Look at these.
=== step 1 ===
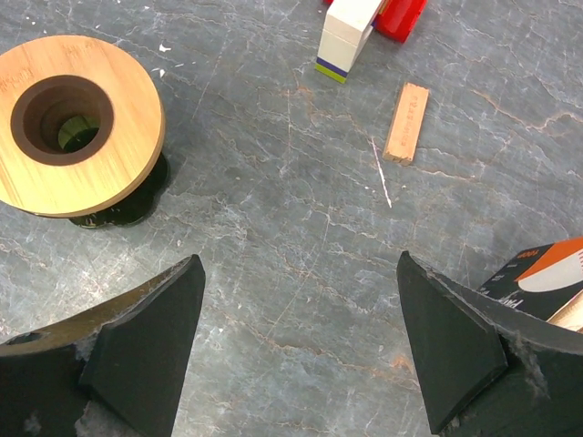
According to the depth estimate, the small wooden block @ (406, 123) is 13.9 inches from the camera.
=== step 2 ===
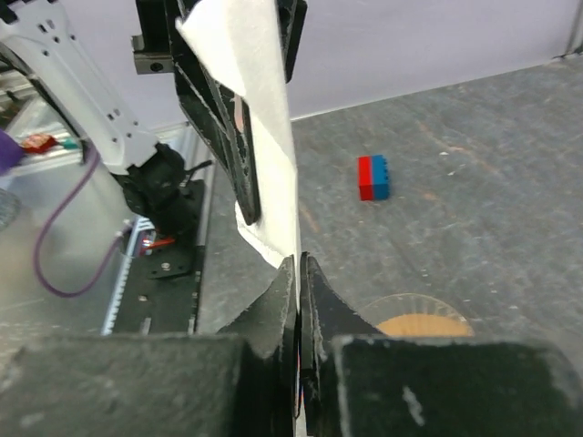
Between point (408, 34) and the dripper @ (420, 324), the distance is 23.8 inches.
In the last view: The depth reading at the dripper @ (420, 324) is 13.0 inches.
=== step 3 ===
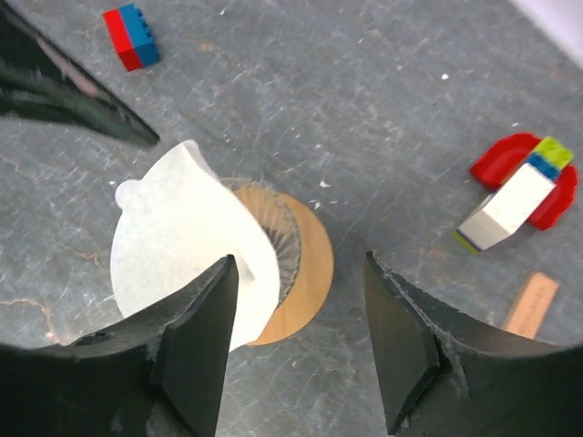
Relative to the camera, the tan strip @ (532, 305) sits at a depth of 14.3 inches.
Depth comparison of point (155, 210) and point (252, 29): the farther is point (252, 29).
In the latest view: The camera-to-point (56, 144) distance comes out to 17.5 inches.
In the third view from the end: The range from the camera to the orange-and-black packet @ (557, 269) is 10.4 inches.
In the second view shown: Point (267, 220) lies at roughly 6.3 inches from the camera.
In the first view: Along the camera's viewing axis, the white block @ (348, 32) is 12.0 inches out.
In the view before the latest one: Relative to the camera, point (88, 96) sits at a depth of 17.2 inches.
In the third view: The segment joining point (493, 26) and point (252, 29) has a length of 12.0 inches.
